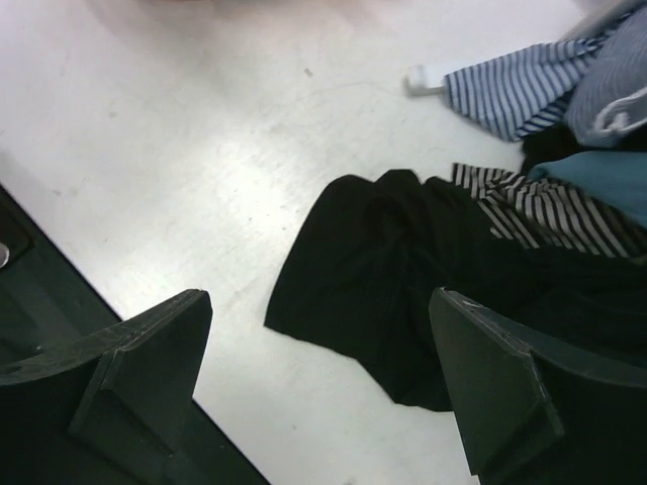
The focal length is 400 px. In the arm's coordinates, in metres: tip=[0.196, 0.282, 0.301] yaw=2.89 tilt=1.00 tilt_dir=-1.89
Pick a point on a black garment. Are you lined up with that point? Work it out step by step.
Black garment: pixel (380, 243)
Going straight down, the gripper lands at: (287, 291)
Error right in the picture ≈ 0.100 m
Error up in the picture ≈ 0.054 m
Picture right, in the arm's axes = (cos(yaw), sin(yaw)) = (cos(2.89), sin(2.89)) = (-0.969, 0.249)
Picture up, in the arm's axes = (-sin(yaw), cos(yaw)) = (-0.249, -0.969)
Move = error right × picture right + error up × picture up = 0.100 × (-0.969, 0.249) + 0.054 × (-0.249, -0.969) = (-0.110, -0.027) m
Goal = tip + move = (0.196, 0.282) + (-0.110, -0.027) = (0.086, 0.255) m
Distance to move = √((-0.110)² + (-0.027)²) = 0.113 m
Lined up (within 0.02 m)? 0.113 ≥ 0.02, so no
